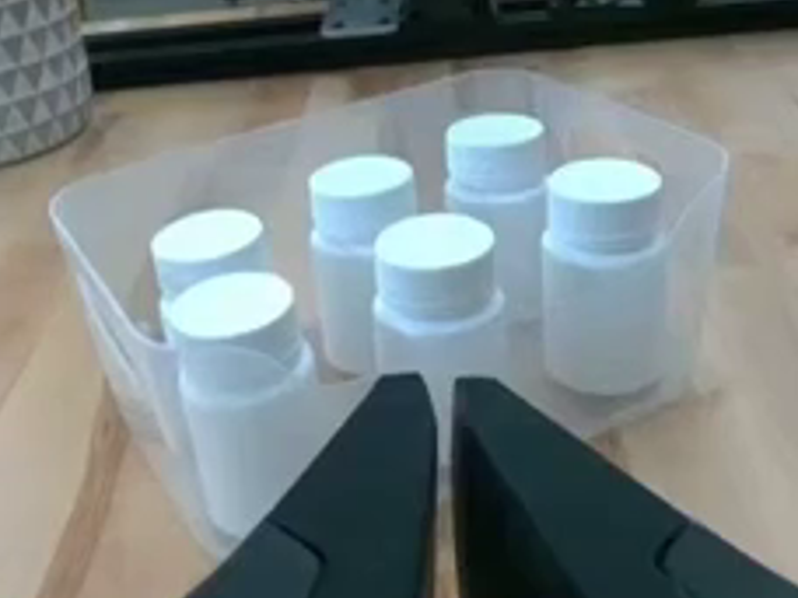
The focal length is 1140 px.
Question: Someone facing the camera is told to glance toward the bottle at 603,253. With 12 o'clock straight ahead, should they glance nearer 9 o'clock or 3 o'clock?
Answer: 9 o'clock

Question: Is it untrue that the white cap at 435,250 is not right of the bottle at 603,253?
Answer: no

